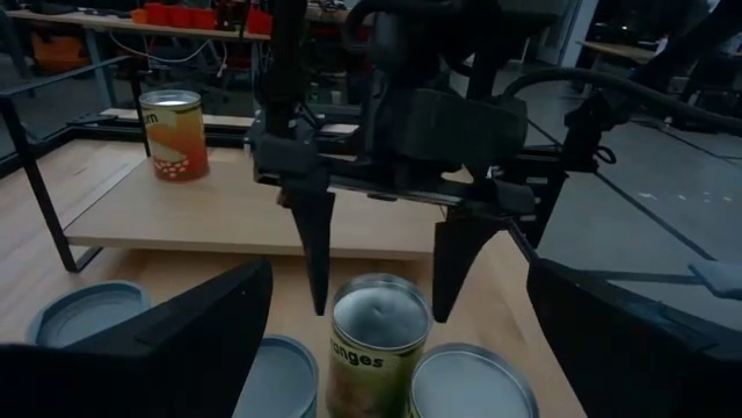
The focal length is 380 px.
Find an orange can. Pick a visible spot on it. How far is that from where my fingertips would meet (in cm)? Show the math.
Where the fingertips would meet: pixel (408, 278), depth ≈ 11.0 cm
Orange can: pixel (171, 106), depth ≈ 42.2 cm
Ahead = object depth − fingertip depth = 42.2 − 11.0 = 31.2 cm
Right of the fingertips ≈ -23.9 cm
Down from the fingertips ≈ -13.9 cm
Total distance = √(ahead² + right² + down²) = √(31.2² + (-23.9)² + (-13.9)²) = 41.7 cm
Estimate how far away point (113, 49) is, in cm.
302.8
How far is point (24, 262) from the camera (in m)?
0.387
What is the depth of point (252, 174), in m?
0.511
